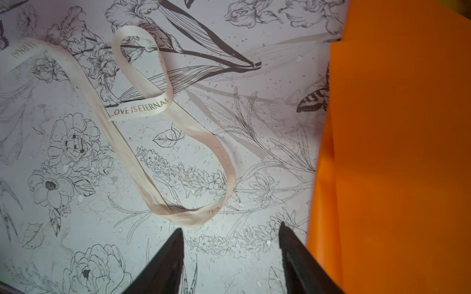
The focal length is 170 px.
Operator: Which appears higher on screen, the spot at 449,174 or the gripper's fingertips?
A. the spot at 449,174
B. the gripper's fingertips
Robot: A.
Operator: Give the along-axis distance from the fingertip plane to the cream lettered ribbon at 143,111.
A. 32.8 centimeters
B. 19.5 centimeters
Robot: B.
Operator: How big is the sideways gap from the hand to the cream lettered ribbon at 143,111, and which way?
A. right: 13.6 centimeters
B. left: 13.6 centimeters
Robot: B.
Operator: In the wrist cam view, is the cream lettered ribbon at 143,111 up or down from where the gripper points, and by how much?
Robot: up: 1.1 centimeters
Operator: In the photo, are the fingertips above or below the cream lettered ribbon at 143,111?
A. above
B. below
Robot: B.
